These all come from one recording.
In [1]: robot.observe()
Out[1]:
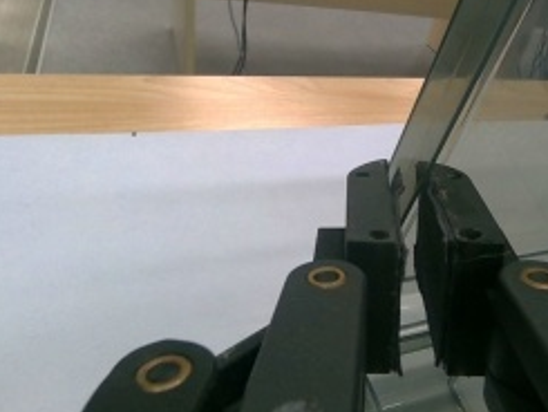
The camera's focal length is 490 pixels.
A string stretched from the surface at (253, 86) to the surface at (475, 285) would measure 32 centimetres.
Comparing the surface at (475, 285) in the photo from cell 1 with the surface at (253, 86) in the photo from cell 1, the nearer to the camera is the surface at (475, 285) in the photo from cell 1.
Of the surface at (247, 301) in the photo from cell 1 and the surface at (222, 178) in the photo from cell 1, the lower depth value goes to the surface at (247, 301) in the photo from cell 1.
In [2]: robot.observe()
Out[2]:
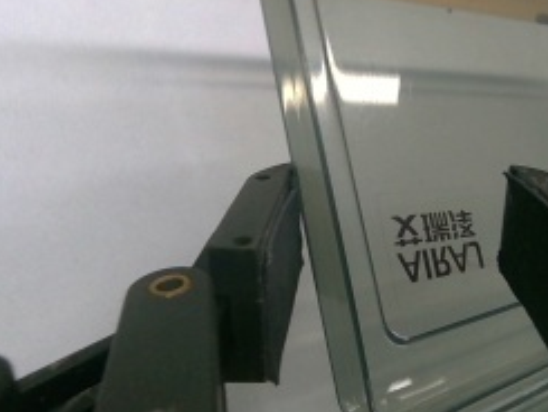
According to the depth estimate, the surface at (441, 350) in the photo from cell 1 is 8 centimetres from the camera.
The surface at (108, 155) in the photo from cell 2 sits 13 centimetres from the camera.
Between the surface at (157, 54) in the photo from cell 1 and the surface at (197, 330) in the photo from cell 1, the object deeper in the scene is the surface at (157, 54) in the photo from cell 1.
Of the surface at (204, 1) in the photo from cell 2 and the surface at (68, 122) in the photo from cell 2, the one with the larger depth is the surface at (204, 1) in the photo from cell 2.
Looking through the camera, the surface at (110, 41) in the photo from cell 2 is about 15 centimetres away.
